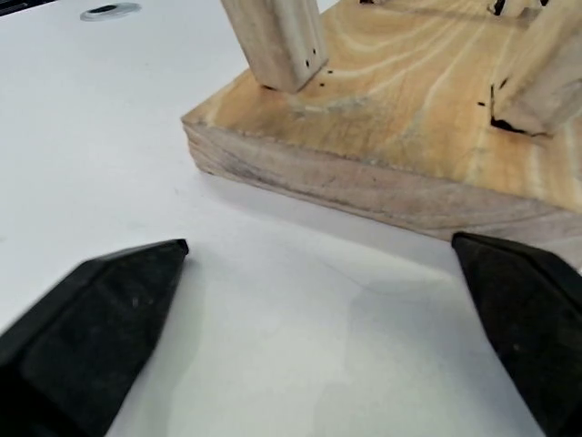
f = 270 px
Roughly how far is the spot at pixel 542,144 from the spot at pixel 216,185 in the actual scene?
[A] 9.2 inches
[B] 16.8 inches
[C] 5.0 inches
[D] 2.7 inches
Answer: [C] 5.0 inches
Now determine: the spot at pixel 558,54 or the spot at pixel 382,95, which is farther from the camera?
[A] the spot at pixel 558,54
[B] the spot at pixel 382,95
Answer: [B] the spot at pixel 382,95
What's the straight distance from the spot at pixel 558,54 over to the spot at pixel 541,273?
[A] 2.5 inches
[B] 0.6 inches
[C] 5.3 inches
[D] 1.2 inches
Answer: [A] 2.5 inches
What's the distance from my viewpoint to the spot at pixel 541,273?
[A] 2.4 inches
[B] 5.0 inches
[C] 10.4 inches
[D] 21.7 inches
Answer: [A] 2.4 inches
Tell me how far into the scene the spot at pixel 542,144 sits, measured from the camera.
[A] 3.7 inches
[B] 1.7 inches
Answer: [A] 3.7 inches
Looking at this photo, is the spot at pixel 216,185 or the spot at pixel 149,400 farther from where the picture was taken?
[A] the spot at pixel 216,185
[B] the spot at pixel 149,400
Answer: [A] the spot at pixel 216,185
How far is the spot at pixel 346,367 from where the picture was taken?
[A] 4.6 inches
[B] 6.7 inches
[C] 3.1 inches
[D] 9.7 inches
Answer: [C] 3.1 inches
How far is the spot at pixel 382,95 from the spot at pixel 346,367?
[A] 1.9 inches
[B] 8.7 inches
[C] 18.4 inches
[D] 4.1 inches
Answer: [D] 4.1 inches
